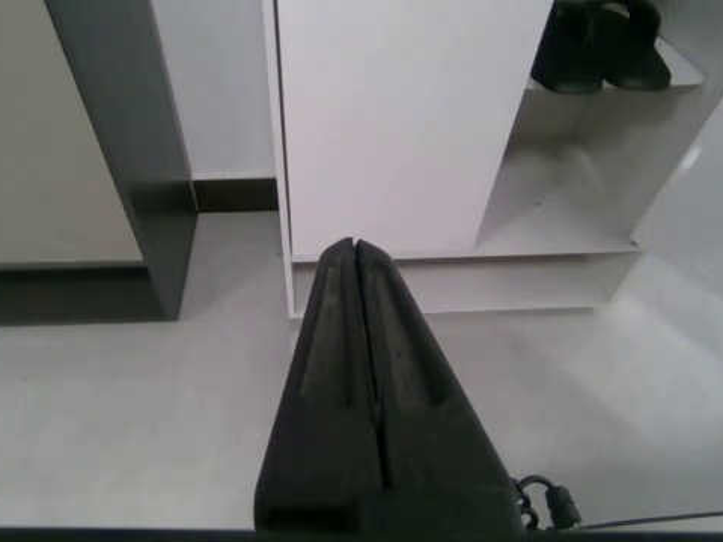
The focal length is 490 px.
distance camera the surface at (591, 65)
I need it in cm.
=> 54.0
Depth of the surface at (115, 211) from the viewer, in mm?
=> 534
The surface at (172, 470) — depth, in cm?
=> 56.4
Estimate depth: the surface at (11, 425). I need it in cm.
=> 57.9
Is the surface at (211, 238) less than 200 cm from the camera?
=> yes
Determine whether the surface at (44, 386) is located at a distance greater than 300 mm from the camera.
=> yes
